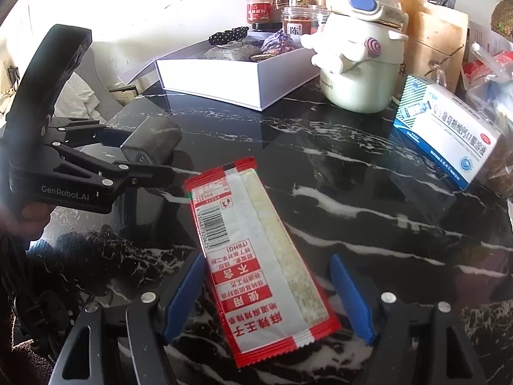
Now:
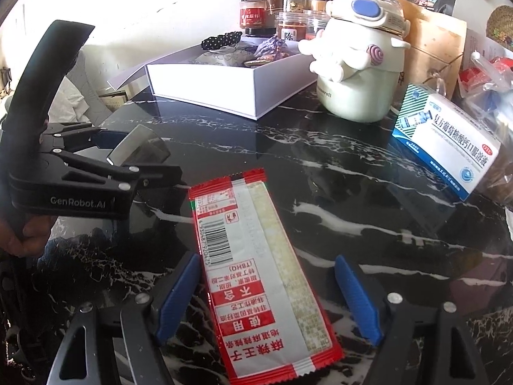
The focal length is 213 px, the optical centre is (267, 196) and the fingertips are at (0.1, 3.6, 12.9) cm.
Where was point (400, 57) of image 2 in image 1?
[399, 49]
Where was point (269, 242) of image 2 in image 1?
[263, 223]
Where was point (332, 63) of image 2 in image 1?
[332, 56]
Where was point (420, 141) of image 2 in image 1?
[420, 131]
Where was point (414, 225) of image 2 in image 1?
[416, 214]
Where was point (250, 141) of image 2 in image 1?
[256, 131]
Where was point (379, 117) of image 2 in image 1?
[380, 107]
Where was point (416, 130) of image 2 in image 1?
[416, 120]
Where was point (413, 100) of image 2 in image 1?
[412, 90]
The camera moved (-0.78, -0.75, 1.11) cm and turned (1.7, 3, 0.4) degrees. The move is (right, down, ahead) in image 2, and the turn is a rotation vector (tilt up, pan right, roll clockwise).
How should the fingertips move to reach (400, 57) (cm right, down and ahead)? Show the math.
In image 1: (399, 49)
Lens distortion: noticeable, but triangulation still works here
With the camera's turn undone = (399, 49) rotated by (-1.7, -3, -0.4) degrees = (381, 61)
Parallax in x = 381 − 400 = -19 px
Pixels from centre = 381 − 267 = 114 px
Depth = (focal length × move right − pixels from centre × move ahead) / parallax = (213 × (-0.78) − 114 × 1.11) / (-19) = (-166.14 − 126.54) / (-19) = -292.68 / (-19) = 15.4 cm
Right of the camera ≈ 14.1 cm
Down from the camera ≈ -14.7 cm
From the fingertips = (right, down, depth) − fingertips = (14.1, -14.7, 15.4) − (0.1, 3.6, 12.9) = (14.0, -18.3, 2.5) cm
Between the fingers? no
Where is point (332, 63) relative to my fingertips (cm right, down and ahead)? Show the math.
In image 1: (332, 56)
Lens distortion: too large to triangulate
Estimated depth ≈ 16.9 cm
Right of the camera ≈ 6.3 cm
Down from the camera ≈ -12.9 cm
From the fingertips = (right, down, depth) − fingertips = (6.3, -12.9, 16.9) − (0.1, 3.6, 12.9) = (6.2, -16.5, 4.0) cm
Between the fingers? no
